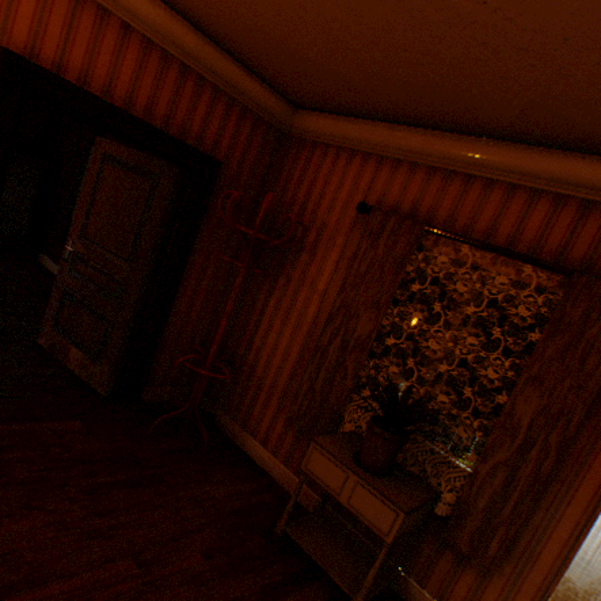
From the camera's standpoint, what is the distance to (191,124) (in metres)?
3.74

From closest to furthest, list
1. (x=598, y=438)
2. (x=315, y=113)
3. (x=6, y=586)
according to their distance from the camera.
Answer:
(x=6, y=586) → (x=598, y=438) → (x=315, y=113)

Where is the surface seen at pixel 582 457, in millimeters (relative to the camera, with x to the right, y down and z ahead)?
(1676, 940, 2458)

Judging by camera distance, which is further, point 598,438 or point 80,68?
point 80,68

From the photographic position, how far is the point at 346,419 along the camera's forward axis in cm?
409

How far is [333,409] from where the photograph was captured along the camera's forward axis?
3.48m

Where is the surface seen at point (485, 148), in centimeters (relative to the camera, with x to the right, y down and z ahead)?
(128, -104, 306)

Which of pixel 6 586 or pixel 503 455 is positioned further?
pixel 503 455

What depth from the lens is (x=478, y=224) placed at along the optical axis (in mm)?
3104

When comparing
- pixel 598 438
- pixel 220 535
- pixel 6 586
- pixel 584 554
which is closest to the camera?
pixel 584 554

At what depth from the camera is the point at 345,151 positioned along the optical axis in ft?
13.1

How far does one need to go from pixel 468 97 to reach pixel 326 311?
192 cm

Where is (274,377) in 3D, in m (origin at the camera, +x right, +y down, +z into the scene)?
(-0.24, 0.75, 4.08)

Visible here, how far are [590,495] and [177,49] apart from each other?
13.4 ft

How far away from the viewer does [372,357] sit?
34257 millimetres

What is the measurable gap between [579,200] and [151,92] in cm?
309

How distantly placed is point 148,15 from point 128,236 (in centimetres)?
178

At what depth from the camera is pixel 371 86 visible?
307 centimetres

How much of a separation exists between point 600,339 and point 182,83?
11.3 ft

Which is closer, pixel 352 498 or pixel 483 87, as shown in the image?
pixel 483 87

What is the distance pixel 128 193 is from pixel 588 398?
13.3 feet

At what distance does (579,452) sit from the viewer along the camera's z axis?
2471 millimetres

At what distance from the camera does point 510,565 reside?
258cm
